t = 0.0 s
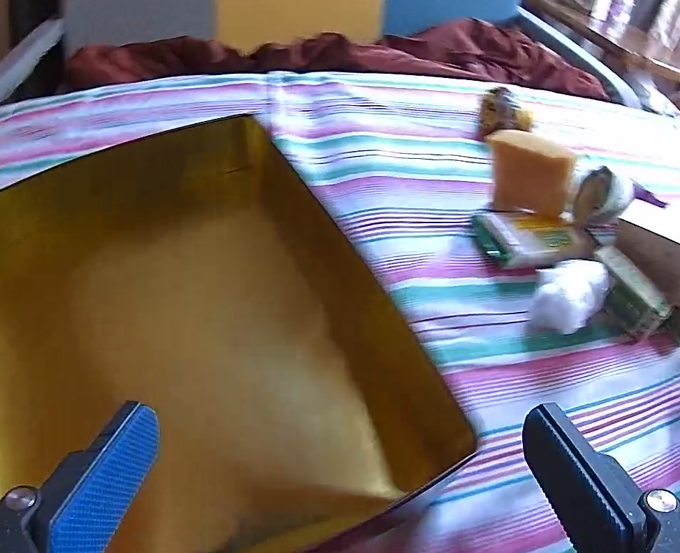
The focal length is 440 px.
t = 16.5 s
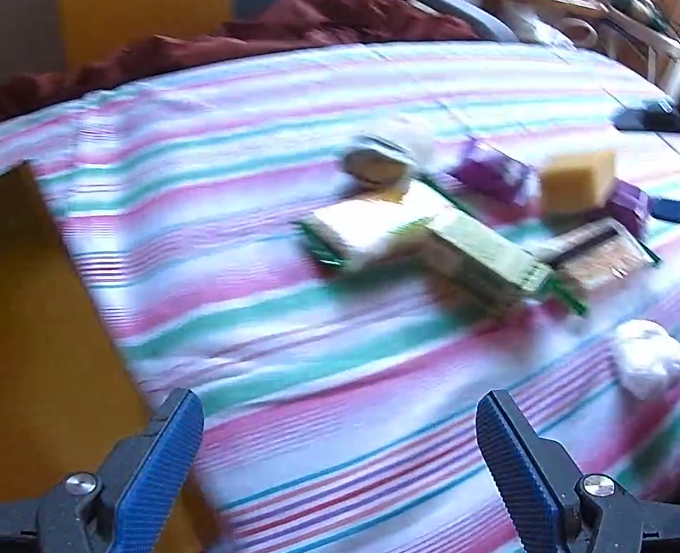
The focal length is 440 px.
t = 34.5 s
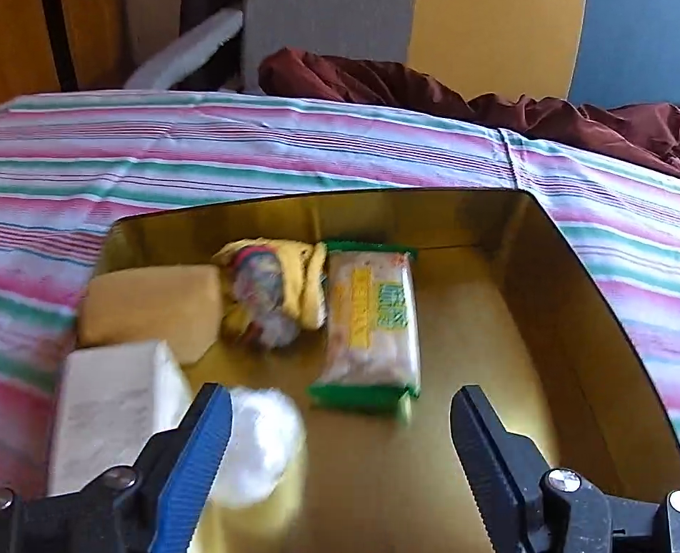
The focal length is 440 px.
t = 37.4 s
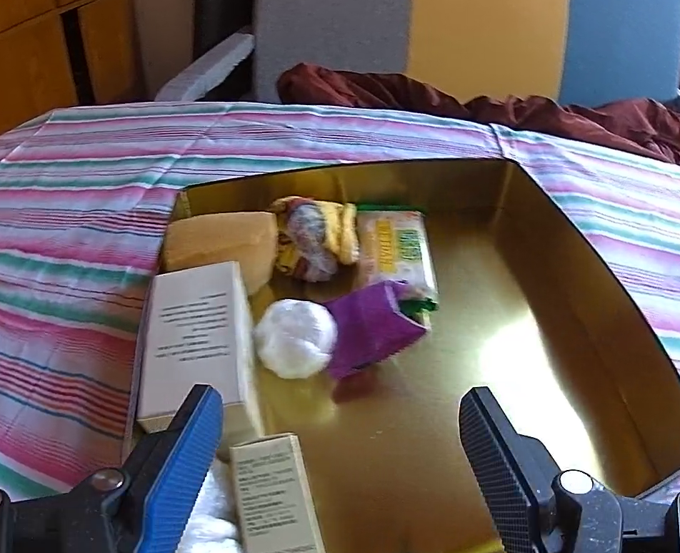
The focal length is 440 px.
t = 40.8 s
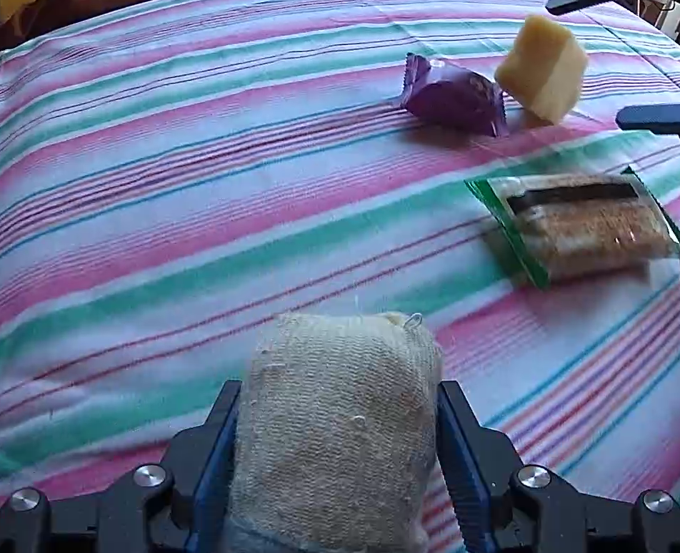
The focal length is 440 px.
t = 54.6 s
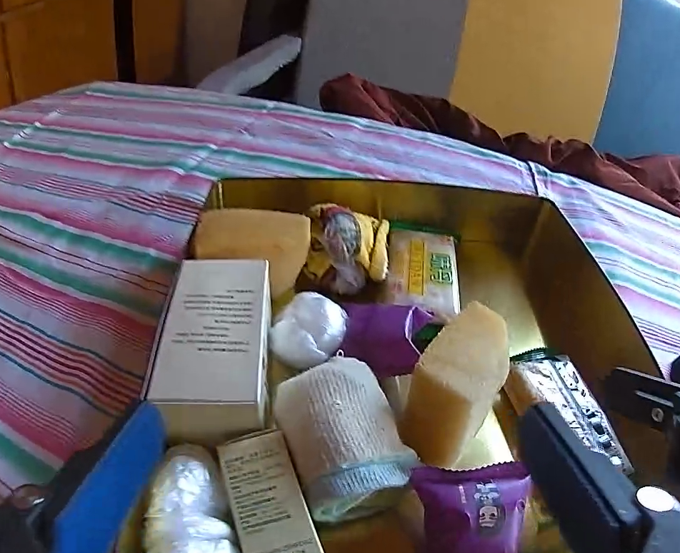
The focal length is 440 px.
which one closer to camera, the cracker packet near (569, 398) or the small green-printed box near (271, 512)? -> small green-printed box
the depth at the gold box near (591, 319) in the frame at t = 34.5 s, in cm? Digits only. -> 22.1
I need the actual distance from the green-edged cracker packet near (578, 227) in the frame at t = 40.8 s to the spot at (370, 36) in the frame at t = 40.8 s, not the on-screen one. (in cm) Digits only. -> 22.8
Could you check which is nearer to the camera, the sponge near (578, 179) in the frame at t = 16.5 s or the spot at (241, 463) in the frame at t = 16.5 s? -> spot at (241, 463) in the frame at t = 16.5 s
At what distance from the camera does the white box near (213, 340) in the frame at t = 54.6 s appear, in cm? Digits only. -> 19.9
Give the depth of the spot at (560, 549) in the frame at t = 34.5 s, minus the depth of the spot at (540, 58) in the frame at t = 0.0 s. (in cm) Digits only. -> -67.1
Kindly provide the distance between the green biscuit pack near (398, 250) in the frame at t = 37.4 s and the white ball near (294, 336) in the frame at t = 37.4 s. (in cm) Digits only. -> 11.5
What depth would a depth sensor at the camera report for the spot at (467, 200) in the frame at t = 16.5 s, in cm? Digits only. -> 32.6
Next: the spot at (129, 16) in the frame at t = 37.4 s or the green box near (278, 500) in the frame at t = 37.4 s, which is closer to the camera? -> green box near (278, 500) in the frame at t = 37.4 s
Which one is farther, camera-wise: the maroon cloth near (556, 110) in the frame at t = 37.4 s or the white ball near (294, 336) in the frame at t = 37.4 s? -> maroon cloth
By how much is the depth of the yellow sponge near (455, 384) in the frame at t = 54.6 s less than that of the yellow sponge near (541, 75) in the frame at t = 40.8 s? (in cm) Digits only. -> 3.0
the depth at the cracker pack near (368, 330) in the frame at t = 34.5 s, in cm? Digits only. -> 23.6
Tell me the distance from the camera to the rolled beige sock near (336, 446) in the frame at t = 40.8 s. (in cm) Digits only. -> 9.0
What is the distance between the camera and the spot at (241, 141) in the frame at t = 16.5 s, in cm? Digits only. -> 35.3
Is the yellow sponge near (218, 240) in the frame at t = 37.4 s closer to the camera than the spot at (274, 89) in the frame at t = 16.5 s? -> Yes
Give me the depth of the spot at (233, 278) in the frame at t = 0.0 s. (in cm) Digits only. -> 27.8
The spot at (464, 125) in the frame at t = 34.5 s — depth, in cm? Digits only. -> 44.9
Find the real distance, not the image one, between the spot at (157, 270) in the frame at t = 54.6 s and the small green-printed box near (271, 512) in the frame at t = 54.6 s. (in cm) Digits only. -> 21.4
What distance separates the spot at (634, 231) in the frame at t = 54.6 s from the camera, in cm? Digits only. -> 43.4
